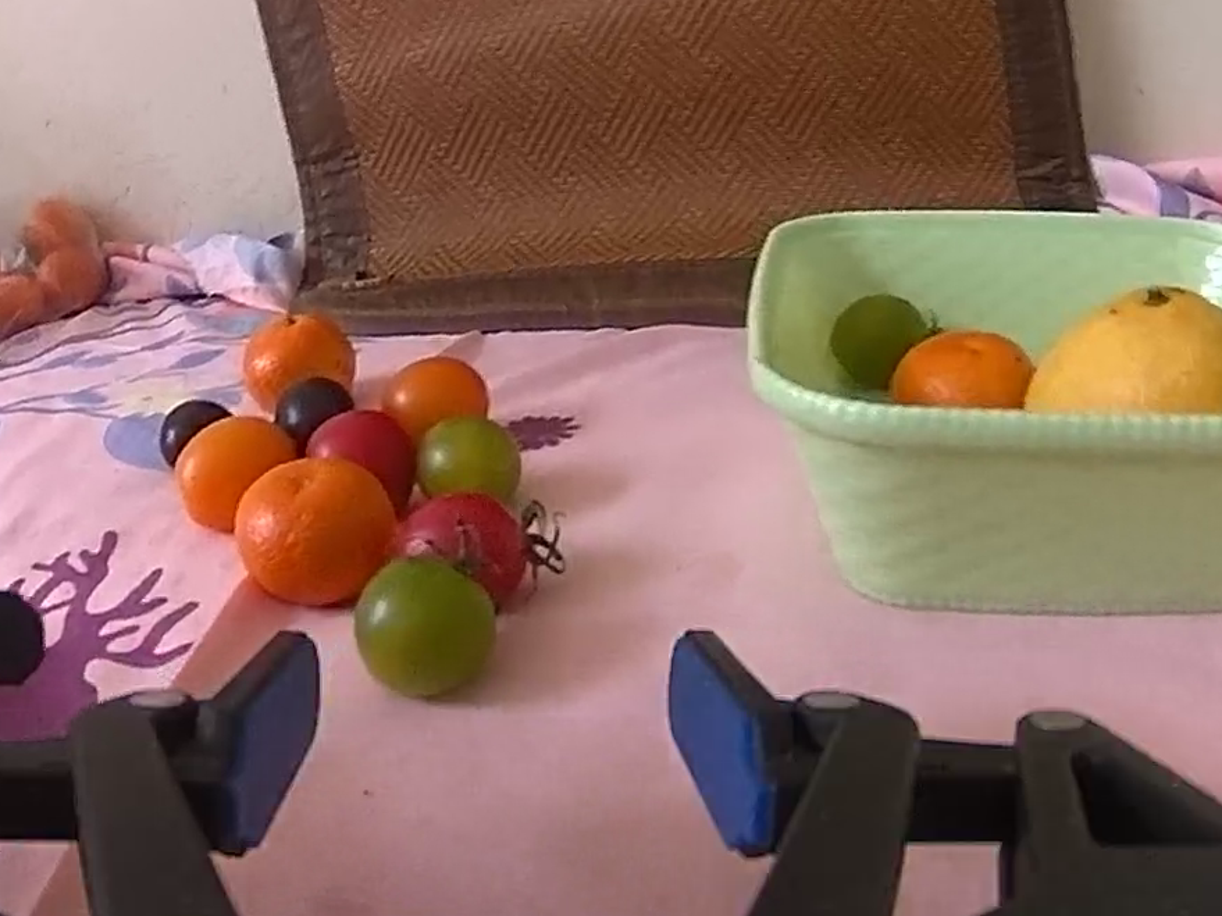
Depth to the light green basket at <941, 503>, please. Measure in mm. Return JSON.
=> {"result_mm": 187}
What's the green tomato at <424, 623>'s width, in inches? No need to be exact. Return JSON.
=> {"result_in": 1}
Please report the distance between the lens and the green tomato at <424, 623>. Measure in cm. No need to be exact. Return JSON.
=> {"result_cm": 20}
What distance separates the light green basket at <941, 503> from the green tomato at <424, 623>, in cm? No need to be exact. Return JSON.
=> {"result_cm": 10}
